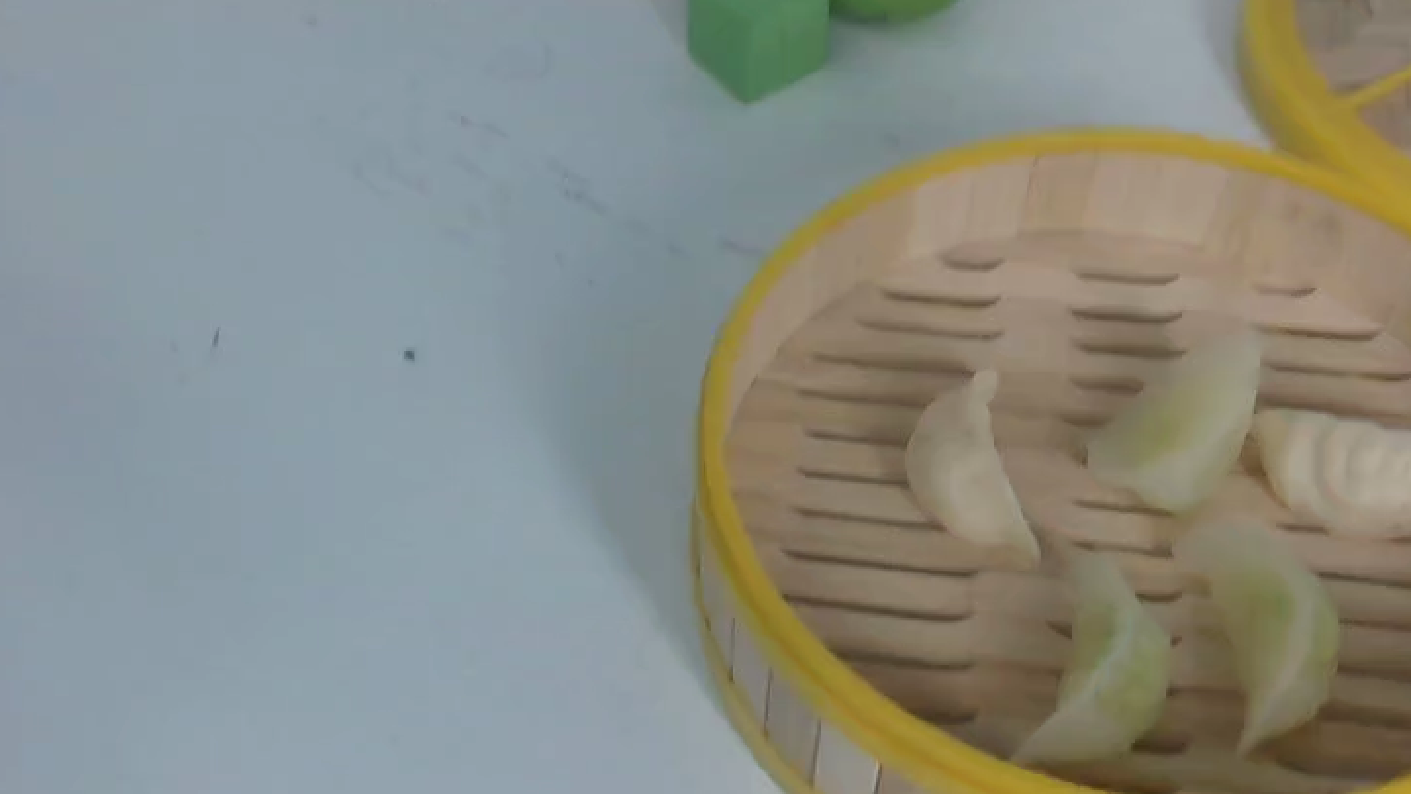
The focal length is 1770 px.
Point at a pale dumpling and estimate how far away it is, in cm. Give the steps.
Position in the image: (1378, 481)
Edges: (1356, 537), (1378, 423)
Size in the image = √((1378 - 1356)² + (537 - 423)²) = 116 px
Actual size ≈ 3.0 cm
Distance from the camera = focal length × actual size / size in the image = 1770 × 3.0 / 116 = 45.8 cm
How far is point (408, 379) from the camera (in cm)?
56.0
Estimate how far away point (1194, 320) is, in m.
0.52
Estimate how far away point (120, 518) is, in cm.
53.1
